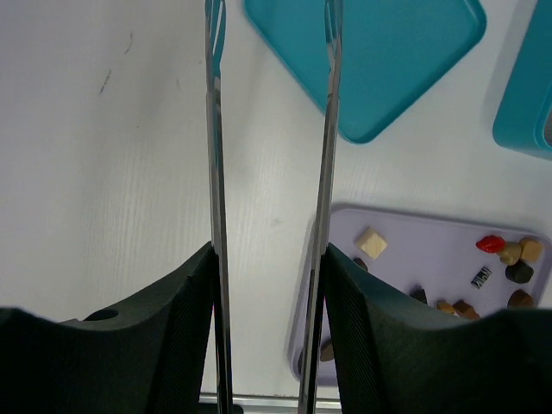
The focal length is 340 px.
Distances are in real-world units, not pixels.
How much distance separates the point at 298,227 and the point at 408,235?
128 mm

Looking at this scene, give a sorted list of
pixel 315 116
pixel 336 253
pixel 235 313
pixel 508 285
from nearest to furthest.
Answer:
pixel 336 253
pixel 315 116
pixel 235 313
pixel 508 285

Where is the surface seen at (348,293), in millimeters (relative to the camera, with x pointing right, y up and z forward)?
(20, -24, 97)

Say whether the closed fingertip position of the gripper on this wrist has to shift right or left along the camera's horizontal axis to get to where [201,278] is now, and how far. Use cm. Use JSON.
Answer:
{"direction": "left", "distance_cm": 2.0}

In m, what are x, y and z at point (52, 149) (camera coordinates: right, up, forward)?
(-0.210, 0.055, 0.313)

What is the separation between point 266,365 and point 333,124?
0.286m

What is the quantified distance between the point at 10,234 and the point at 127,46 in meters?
0.212

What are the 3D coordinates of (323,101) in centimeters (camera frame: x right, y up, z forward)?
(4.7, 10.8, 33.9)

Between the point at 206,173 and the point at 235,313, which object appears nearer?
the point at 206,173

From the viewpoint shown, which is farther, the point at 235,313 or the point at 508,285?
the point at 508,285

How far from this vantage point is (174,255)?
0.353 meters

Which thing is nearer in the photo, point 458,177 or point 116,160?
point 116,160

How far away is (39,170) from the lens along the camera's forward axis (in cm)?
31.5

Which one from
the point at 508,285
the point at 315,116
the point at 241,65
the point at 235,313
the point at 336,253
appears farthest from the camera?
the point at 508,285

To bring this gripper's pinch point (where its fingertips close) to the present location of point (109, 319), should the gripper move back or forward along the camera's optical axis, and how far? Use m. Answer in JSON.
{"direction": "back", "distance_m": 0.082}

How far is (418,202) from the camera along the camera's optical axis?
1.246 feet

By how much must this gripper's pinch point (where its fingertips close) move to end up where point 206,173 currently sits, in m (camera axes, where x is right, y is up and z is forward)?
(-0.067, 0.053, 0.189)

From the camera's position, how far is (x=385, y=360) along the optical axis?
6.4cm

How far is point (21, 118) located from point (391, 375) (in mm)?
366

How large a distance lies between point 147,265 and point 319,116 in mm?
234

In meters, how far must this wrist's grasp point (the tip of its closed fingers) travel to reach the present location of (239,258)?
0.221

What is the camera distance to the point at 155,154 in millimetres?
328

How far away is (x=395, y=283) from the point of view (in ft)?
1.302

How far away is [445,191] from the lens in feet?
1.252

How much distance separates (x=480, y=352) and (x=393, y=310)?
38mm

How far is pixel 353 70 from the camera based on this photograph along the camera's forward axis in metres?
0.336

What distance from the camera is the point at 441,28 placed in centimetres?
33.8
